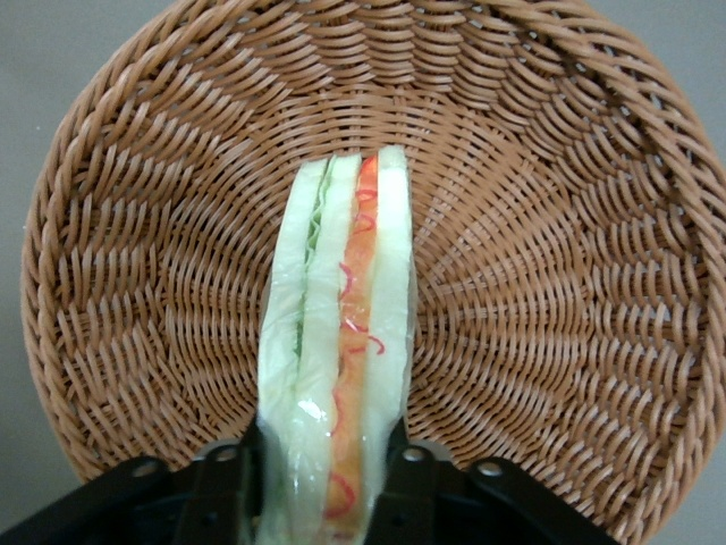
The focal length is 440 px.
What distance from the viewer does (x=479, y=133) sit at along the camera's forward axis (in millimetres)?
200

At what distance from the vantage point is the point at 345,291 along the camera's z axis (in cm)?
14.0

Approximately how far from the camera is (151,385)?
224mm

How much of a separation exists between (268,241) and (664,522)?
0.21m

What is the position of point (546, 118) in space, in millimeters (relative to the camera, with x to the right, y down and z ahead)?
(75, -66, 181)

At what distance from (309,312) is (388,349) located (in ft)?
0.09

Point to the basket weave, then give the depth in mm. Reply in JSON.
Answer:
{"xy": [566, 285], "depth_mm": 207}

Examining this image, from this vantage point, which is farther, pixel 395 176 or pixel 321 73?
pixel 321 73

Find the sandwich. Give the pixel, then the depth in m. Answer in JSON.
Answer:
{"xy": [340, 341], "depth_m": 0.133}

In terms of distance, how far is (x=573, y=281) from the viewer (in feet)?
0.68

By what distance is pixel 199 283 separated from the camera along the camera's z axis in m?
0.22

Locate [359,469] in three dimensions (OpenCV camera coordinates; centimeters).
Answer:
(-0.2, 5.2, 12.1)

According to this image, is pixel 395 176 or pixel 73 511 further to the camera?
pixel 395 176

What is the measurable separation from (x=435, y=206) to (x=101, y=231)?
150 mm

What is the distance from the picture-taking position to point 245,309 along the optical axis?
0.22 metres

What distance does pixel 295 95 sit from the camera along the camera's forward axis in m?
0.20

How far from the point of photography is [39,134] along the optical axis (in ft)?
0.74

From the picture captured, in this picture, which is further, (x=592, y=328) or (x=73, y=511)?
(x=592, y=328)

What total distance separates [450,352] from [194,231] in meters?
0.14
